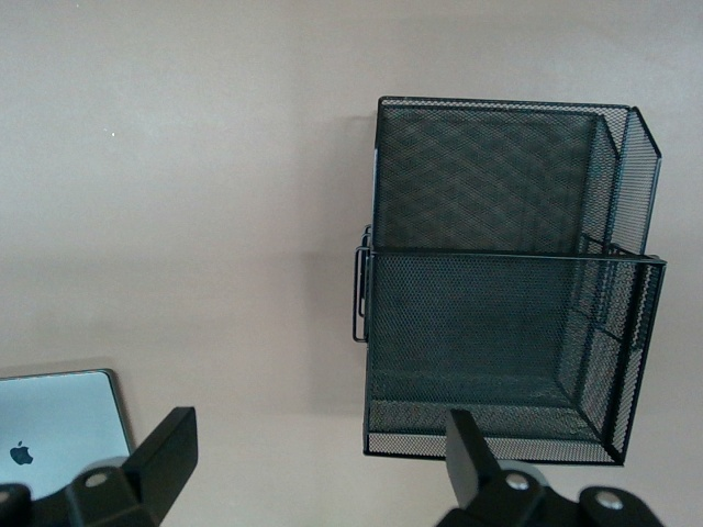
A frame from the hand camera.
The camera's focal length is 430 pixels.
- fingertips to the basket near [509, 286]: 398 mm
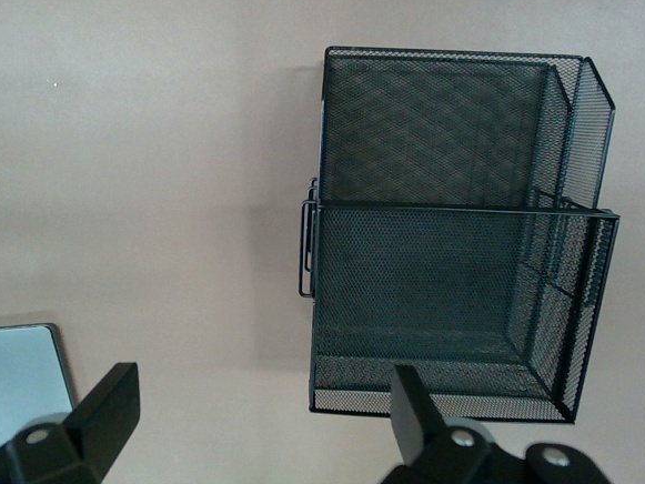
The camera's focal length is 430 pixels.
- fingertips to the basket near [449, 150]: 394 mm
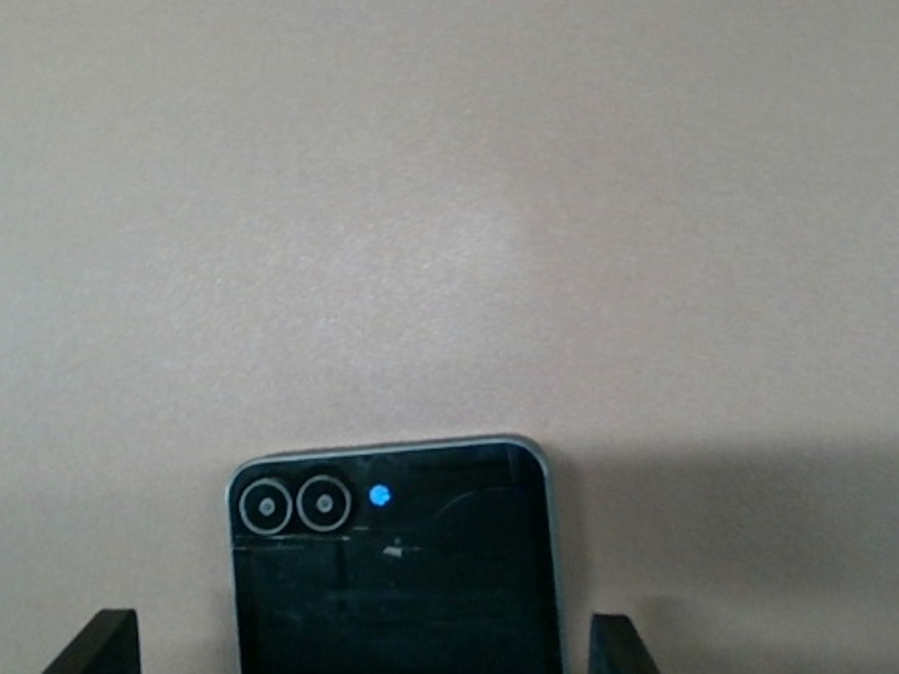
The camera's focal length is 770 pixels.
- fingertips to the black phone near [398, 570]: 16 mm
